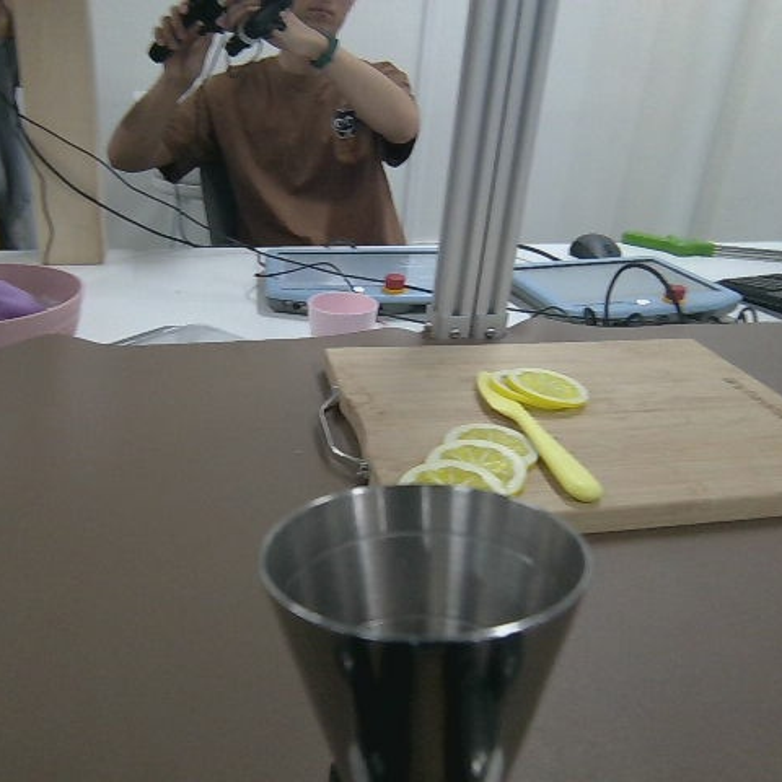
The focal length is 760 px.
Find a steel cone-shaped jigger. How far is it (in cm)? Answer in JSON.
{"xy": [427, 598], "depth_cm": 19.8}
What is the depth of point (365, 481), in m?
0.45
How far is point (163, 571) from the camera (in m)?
0.37
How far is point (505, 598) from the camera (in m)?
0.19
